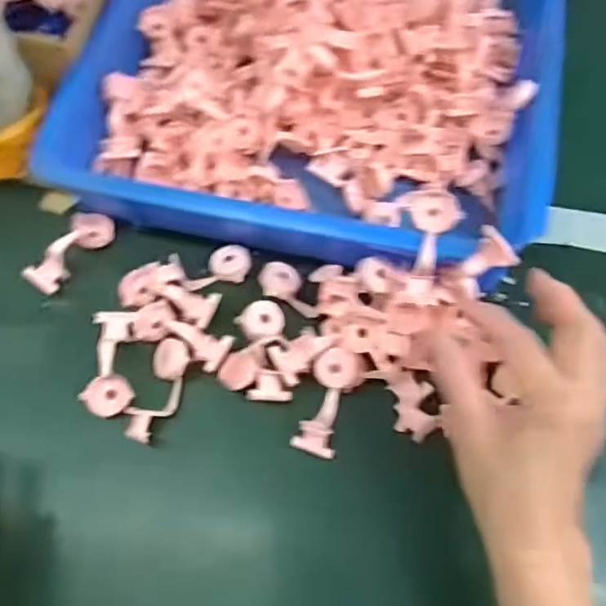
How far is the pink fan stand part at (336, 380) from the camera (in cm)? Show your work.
Endpoints: (342, 348), (309, 454)
Actual span ≈ 7.8 cm
Apparent span = √((342 − 309)² + (454 − 348)²) = 111 px
Focal length ≈ 620 px
Distance from the camera = focal length × actual span / apparent span = 620 × 7.8 / 111 = 43.6 cm
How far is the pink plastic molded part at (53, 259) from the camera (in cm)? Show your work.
Endpoints: (104, 215), (36, 289)
Actual span ≈ 7.9 cm
Apparent span = √((104 − 36)² + (289 − 215)²) = 100 px
Distance from the camera = focal length × actual span / apparent span = 620 × 7.9 / 100 = 49.0 cm
